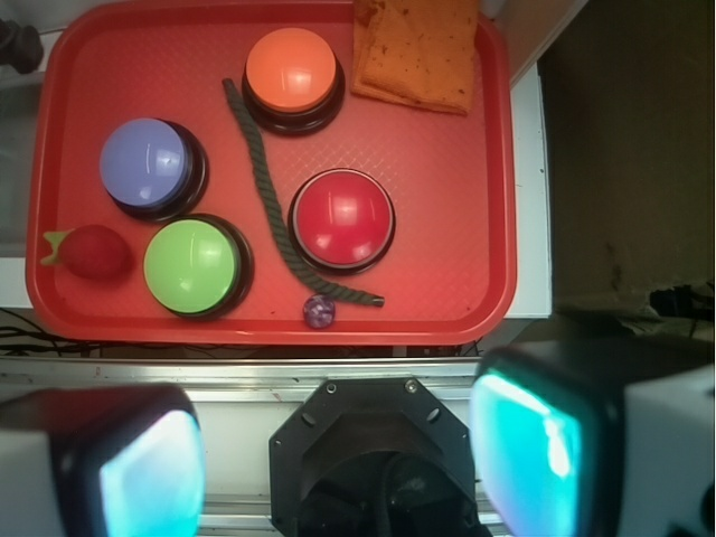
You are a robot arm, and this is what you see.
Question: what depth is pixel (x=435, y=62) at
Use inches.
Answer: 11.9in, roughly.

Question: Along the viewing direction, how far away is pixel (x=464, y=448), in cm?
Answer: Close to 25.7cm.

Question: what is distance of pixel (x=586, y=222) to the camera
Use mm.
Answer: Depth: 307mm.

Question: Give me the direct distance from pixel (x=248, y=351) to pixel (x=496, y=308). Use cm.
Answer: My estimate is 20.0cm.

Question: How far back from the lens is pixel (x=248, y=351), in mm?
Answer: The depth is 295mm.

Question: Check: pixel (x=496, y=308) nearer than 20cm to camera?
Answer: no

